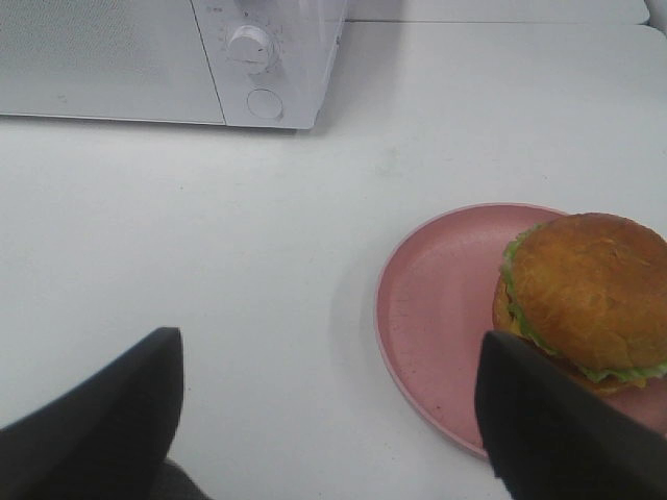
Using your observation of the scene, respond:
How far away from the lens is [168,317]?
1.331 feet

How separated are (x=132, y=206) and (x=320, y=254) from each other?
0.188 metres

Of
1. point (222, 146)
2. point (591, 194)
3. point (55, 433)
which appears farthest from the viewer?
point (222, 146)

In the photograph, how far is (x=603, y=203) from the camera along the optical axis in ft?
1.475

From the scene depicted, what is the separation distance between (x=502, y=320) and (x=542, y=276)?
0.055 metres

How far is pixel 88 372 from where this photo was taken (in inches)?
14.97

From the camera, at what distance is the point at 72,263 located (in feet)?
1.471

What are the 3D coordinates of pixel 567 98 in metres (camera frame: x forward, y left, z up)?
(0.546, -0.243, 0.138)

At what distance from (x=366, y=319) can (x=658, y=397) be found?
0.195 m

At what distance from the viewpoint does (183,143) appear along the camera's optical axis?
542mm

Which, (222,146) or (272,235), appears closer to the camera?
(272,235)

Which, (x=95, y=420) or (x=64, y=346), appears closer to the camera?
(x=95, y=420)

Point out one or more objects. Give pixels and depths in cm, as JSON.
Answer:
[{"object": "pink plate", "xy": [438, 302], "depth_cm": 39.5}, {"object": "burger", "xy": [589, 297], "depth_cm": 28.8}]

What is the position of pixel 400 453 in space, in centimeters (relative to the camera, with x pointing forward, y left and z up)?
(32.8, -4.2, -13.9)

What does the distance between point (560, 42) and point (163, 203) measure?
0.484m

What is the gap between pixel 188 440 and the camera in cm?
34.4

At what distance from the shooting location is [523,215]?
42.6cm

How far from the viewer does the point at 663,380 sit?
0.344 meters
